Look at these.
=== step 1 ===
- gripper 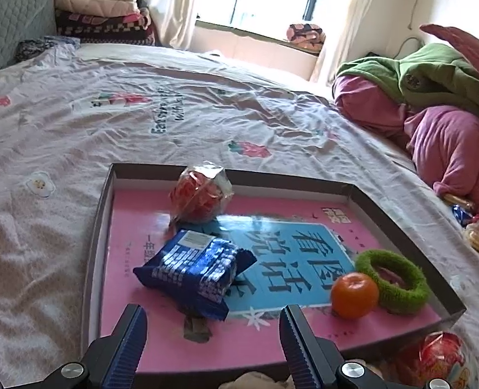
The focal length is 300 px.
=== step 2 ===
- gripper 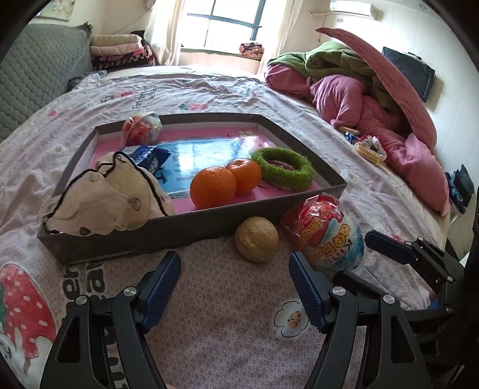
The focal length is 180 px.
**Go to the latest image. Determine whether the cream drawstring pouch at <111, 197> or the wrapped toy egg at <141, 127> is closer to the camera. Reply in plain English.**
Of the wrapped toy egg at <141, 127> and the cream drawstring pouch at <111, 197>, the one nearer the lens is the cream drawstring pouch.

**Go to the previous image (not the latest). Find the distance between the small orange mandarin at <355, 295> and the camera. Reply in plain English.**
From where the picture was taken, the small orange mandarin at <355, 295> is about 8.0 inches away.

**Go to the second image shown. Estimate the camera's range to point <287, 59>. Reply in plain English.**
The distance between the lens and point <287, 59> is 30.4 inches.

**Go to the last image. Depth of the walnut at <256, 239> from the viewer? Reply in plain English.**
The depth at the walnut at <256, 239> is 5.0 inches.

